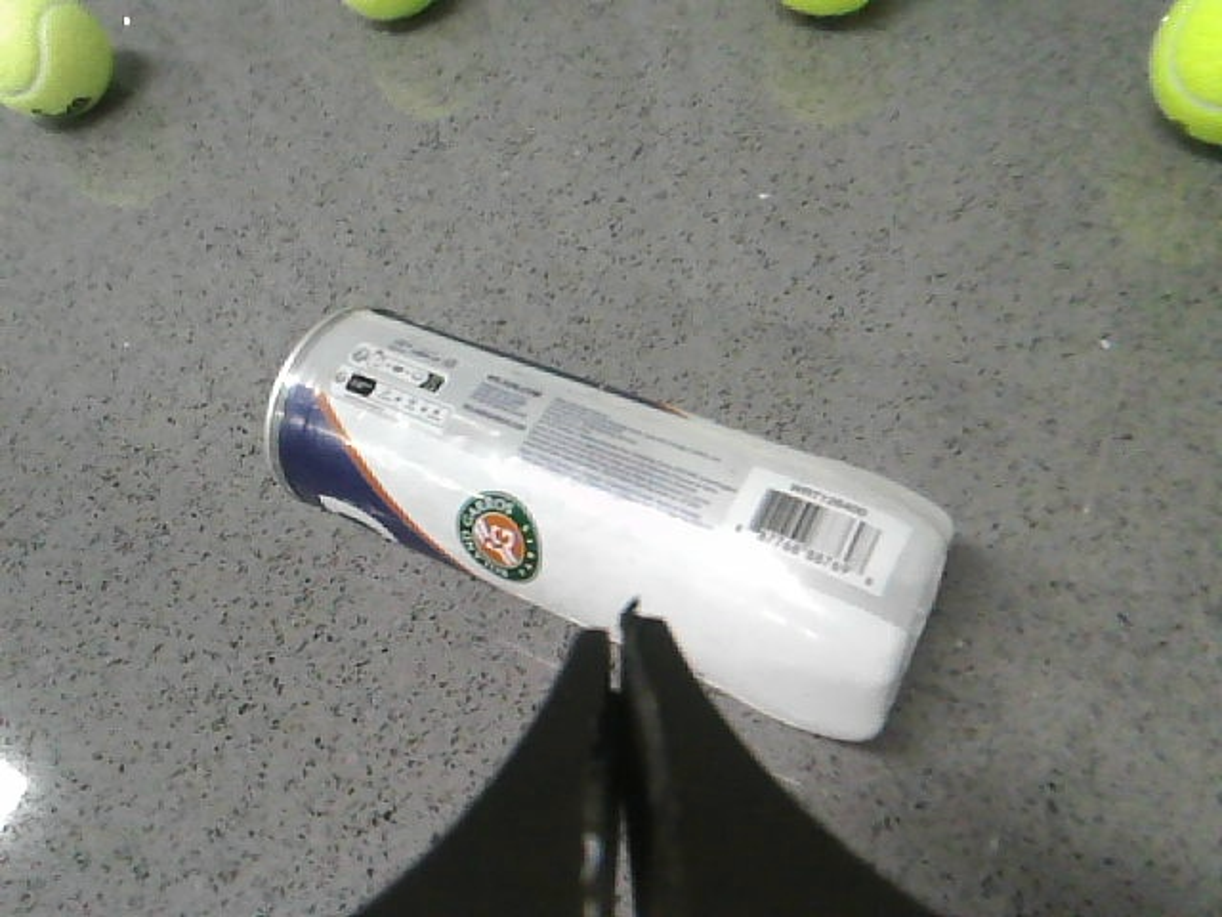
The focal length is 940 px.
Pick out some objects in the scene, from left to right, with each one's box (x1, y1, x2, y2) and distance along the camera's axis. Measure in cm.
yellow tennis ball: [0, 0, 113, 117]; 49.8 cm
white tennis ball can: [265, 309, 953, 741]; 24.0 cm
yellow tennis ball: [1149, 0, 1222, 143]; 35.3 cm

